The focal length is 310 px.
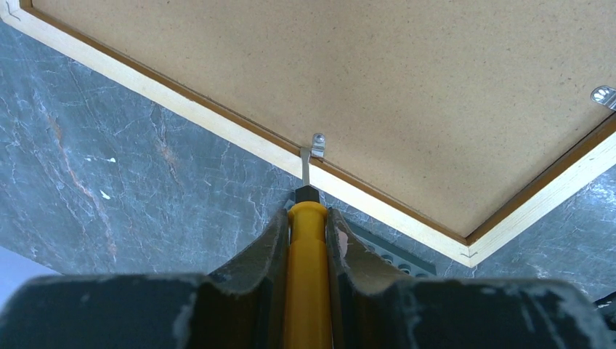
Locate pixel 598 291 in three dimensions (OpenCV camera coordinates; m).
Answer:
(0.205, 0.083, 0.224)

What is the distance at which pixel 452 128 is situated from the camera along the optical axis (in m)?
0.174

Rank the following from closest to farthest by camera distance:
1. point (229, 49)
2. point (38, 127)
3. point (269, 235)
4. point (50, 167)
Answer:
1. point (269, 235)
2. point (229, 49)
3. point (38, 127)
4. point (50, 167)

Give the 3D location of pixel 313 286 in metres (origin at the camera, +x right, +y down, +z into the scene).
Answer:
(0.000, 0.034, 0.096)

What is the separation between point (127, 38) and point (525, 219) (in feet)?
0.853

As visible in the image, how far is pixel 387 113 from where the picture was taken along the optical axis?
6.97 inches

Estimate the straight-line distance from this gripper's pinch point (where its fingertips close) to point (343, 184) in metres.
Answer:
0.056

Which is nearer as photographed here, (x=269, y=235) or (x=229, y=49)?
(x=269, y=235)

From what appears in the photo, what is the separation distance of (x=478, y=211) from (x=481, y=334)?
190 mm

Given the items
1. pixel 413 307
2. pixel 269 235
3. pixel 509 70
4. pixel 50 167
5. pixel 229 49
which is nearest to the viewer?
pixel 413 307

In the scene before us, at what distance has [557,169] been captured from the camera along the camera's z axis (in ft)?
0.549

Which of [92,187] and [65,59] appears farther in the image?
[92,187]

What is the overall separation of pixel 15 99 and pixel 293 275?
284 mm

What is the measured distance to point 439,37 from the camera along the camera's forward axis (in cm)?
15.1

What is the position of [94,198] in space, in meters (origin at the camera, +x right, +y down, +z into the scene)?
(-0.205, 0.022, 0.292)

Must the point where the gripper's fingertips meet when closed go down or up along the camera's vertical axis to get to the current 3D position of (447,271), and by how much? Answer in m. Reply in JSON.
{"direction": "down", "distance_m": 0.057}

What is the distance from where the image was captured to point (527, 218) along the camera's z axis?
0.598 feet

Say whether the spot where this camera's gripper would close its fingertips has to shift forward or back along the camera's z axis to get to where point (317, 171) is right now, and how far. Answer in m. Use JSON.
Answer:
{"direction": "forward", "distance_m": 0.049}

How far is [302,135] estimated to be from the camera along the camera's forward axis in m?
0.197

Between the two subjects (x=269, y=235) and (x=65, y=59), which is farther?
(x=65, y=59)

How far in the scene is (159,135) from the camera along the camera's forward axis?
0.766ft

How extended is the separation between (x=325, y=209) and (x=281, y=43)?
95mm

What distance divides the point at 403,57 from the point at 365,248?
0.353 feet

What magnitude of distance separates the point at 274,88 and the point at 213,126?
47 mm

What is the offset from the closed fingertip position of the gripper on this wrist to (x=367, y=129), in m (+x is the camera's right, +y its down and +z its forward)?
(0.034, -0.046, 0.036)

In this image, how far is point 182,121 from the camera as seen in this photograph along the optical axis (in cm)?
22.2

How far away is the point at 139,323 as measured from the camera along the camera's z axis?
0.031 metres
